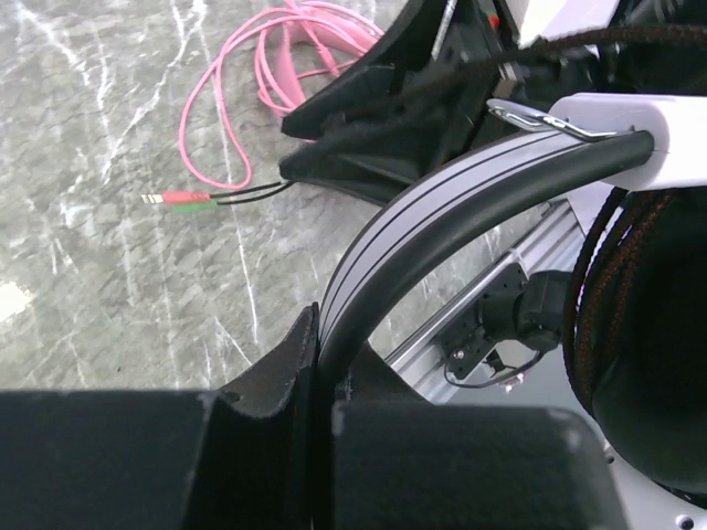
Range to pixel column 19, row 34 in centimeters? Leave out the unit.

36.0

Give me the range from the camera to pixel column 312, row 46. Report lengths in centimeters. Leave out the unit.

51.1

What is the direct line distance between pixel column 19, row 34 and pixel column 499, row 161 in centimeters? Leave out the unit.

44.8

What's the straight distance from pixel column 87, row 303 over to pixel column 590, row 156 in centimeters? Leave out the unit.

39.2

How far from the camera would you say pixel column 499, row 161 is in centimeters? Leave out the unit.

8.7

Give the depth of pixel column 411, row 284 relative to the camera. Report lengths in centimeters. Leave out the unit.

8.4

